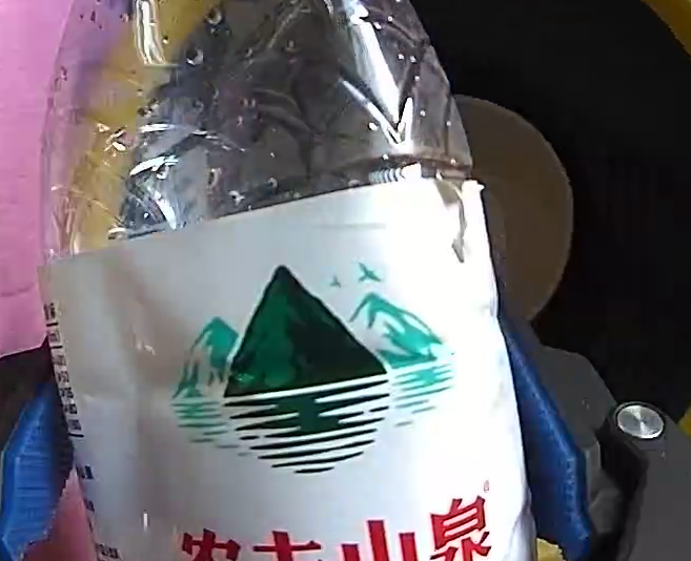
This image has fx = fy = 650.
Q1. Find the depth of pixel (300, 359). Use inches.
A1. About 2.9 in

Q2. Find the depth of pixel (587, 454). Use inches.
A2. About 3.1 in

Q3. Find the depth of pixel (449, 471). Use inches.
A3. About 3.0 in

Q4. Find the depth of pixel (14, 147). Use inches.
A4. About 6.5 in

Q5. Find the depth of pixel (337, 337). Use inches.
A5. About 2.9 in

